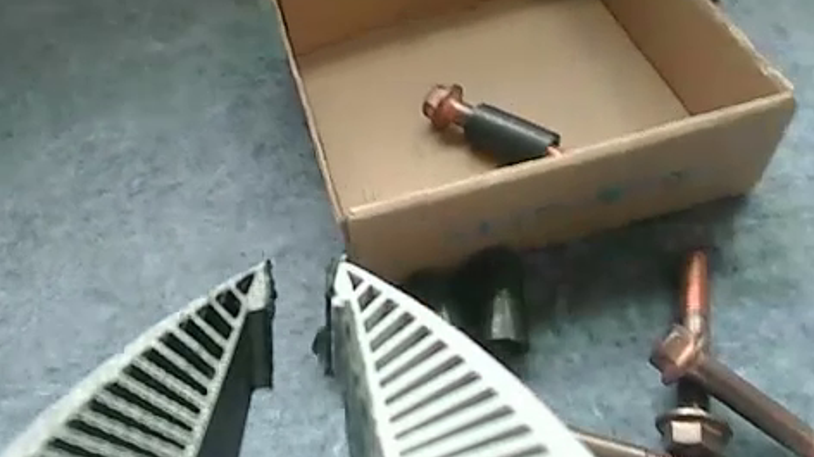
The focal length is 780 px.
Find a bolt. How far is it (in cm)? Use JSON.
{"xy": [680, 357], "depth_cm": 23.2}
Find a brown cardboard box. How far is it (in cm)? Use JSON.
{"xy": [537, 4], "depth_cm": 37.6}
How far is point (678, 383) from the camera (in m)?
0.243
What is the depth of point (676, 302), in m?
0.267
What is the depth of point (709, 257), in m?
0.275
